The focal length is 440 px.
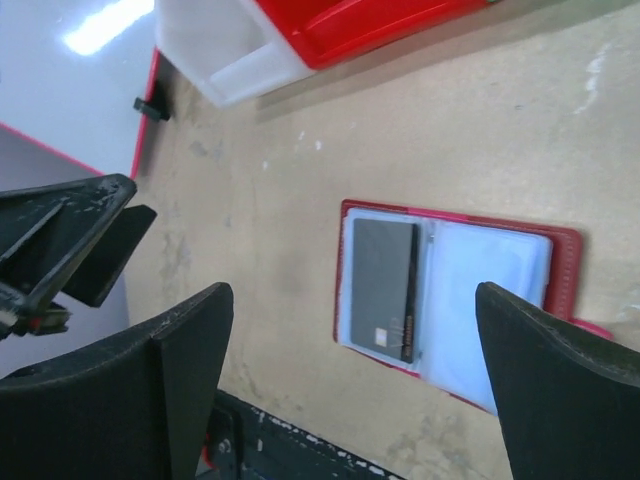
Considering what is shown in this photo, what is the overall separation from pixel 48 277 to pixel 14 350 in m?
0.550

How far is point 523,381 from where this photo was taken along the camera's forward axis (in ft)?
0.323

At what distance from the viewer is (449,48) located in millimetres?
233

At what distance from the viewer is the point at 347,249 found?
11.59 inches

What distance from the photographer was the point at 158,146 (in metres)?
0.550

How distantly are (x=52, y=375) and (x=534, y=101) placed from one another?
21.2cm

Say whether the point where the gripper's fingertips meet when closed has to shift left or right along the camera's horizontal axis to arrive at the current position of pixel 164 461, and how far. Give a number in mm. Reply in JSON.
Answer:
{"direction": "left", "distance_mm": 45}

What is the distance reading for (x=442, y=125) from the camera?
0.788 feet

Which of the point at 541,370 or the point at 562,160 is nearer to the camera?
the point at 541,370

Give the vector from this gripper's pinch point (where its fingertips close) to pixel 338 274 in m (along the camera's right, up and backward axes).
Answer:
(0.002, -0.007, -0.162)

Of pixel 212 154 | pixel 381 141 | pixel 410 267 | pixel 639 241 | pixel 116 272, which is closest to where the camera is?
pixel 639 241

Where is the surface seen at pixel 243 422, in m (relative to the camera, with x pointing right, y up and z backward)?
(-0.075, -0.182, -0.437)

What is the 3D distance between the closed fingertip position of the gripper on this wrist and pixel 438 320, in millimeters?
113

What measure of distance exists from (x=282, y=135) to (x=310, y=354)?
0.178 m

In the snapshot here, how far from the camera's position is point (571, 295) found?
19.0cm

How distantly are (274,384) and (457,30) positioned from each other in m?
0.315

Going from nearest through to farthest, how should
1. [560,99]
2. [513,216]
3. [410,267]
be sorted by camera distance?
1. [560,99]
2. [513,216]
3. [410,267]

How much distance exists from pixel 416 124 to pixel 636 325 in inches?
6.05

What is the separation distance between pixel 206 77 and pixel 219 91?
0.014 meters

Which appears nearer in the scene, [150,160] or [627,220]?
[627,220]

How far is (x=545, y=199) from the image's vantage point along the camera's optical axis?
198mm

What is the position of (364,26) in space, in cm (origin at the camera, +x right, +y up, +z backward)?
(2.4, 11.4, -23.1)

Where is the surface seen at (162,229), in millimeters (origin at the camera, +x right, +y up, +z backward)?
(-196, 13, -565)

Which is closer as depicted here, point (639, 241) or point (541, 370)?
point (541, 370)

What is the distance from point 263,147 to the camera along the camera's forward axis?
377 mm

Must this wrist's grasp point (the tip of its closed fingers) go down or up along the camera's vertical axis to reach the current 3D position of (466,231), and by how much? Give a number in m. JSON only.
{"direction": "up", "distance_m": 0.022}

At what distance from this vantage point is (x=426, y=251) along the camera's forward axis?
0.247 meters
